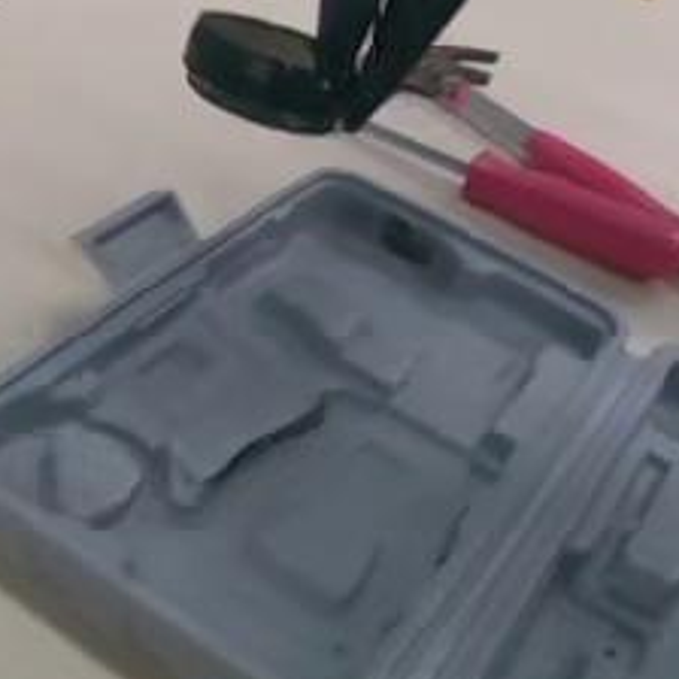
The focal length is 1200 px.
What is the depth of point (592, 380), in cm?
35.2
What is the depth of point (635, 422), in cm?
34.0
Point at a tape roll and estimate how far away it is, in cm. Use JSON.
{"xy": [262, 71], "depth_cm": 31.1}
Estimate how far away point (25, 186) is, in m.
0.397
